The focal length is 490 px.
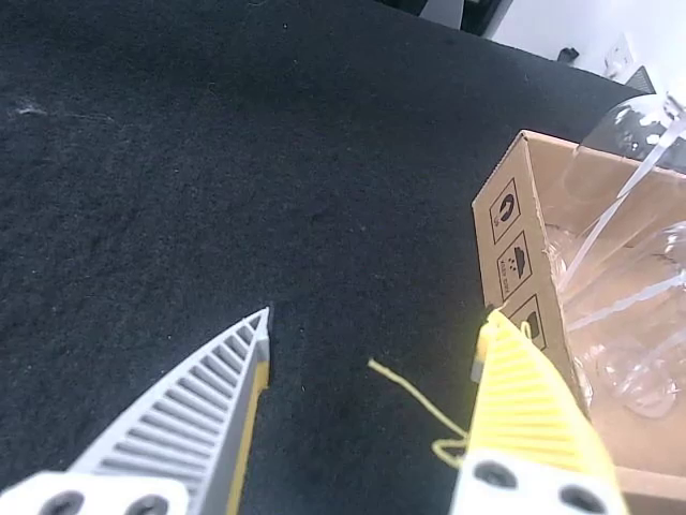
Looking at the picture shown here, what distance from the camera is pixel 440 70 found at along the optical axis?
1.148 feet

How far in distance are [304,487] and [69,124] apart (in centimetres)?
20.2

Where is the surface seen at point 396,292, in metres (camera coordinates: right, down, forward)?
(0.030, 0.019, 0.224)

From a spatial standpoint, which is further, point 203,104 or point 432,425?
point 203,104

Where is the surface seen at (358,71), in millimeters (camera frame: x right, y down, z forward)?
(19, -121, 327)

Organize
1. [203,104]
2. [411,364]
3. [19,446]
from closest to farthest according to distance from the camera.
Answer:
1. [19,446]
2. [411,364]
3. [203,104]

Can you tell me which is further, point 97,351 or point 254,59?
point 254,59

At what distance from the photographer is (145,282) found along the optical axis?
200 mm

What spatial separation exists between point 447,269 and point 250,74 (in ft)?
0.56

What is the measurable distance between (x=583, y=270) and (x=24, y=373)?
256mm

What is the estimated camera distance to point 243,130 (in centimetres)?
26.8

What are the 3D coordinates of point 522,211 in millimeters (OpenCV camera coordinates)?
(83, -17, 211)

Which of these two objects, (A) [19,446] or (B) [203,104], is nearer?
(A) [19,446]

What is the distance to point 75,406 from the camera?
16.7cm

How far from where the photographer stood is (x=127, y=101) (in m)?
0.26

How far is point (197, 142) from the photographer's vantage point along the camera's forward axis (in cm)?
25.5

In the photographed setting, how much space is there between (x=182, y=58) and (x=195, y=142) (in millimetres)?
74

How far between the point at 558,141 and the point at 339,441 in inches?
6.32

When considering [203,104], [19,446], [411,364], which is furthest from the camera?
[203,104]

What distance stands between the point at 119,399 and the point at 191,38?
0.23m

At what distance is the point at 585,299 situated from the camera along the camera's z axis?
0.25 meters

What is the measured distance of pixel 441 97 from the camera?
32.9 centimetres

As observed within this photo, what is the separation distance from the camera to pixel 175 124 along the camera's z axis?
25.9 cm
